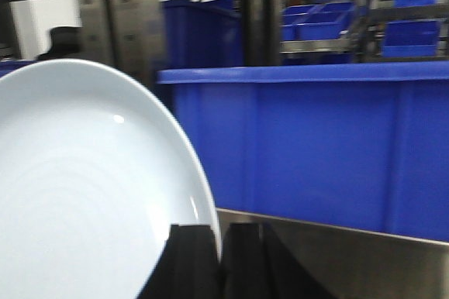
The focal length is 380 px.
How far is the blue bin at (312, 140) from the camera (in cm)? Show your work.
True span ≈ 15.7 cm
Opposite edges: (312, 66), (312, 220)
Apparent span = 220 - 66 = 154 px
Depth = focal length * true span / apparent span = 380 * 15.7 / 154 = 38.7 cm
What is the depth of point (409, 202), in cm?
34.8
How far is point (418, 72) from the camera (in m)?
0.310
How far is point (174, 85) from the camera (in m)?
0.428
